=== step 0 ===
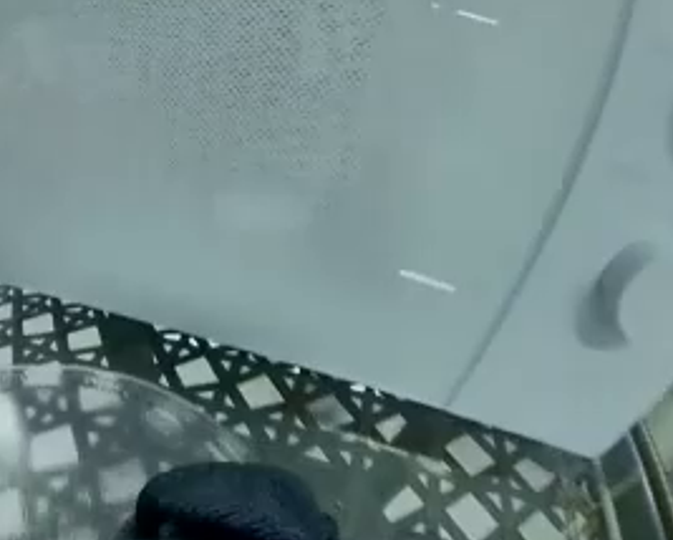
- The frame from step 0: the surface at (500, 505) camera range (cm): 17.0
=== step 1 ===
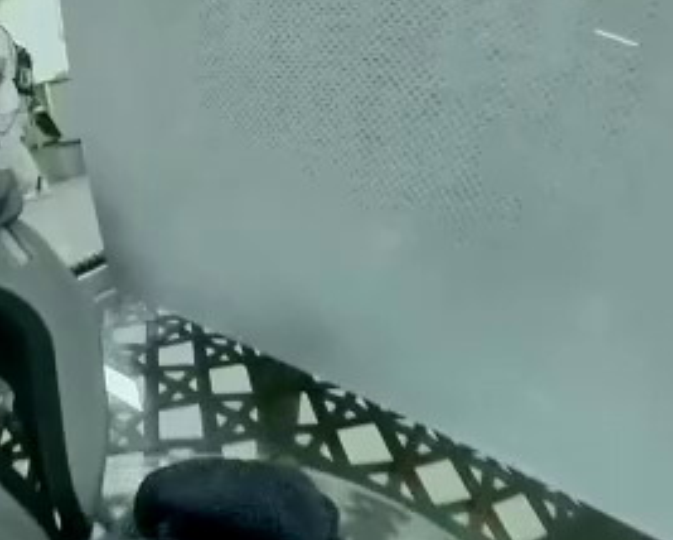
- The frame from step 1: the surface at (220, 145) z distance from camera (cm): 15.4
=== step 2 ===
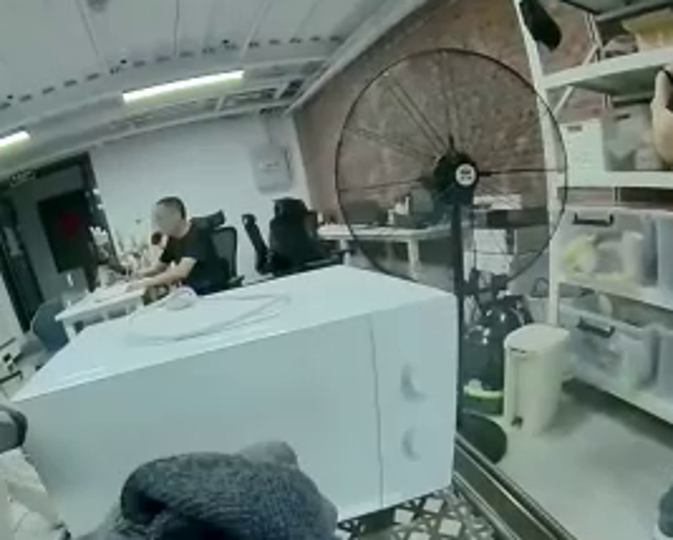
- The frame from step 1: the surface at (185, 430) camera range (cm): 16.2
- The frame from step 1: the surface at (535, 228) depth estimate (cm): 11.4
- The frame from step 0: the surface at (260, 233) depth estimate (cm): 15.7
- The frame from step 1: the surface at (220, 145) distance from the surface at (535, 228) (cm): 11.7
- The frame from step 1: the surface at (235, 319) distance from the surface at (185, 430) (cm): 6.2
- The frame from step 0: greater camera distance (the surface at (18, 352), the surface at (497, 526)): surface at (18, 352)
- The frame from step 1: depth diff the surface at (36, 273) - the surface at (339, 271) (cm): -4.5
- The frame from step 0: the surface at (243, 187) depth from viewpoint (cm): 15.0
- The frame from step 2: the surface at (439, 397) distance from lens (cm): 39.2
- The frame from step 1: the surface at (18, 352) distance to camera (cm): 9.5
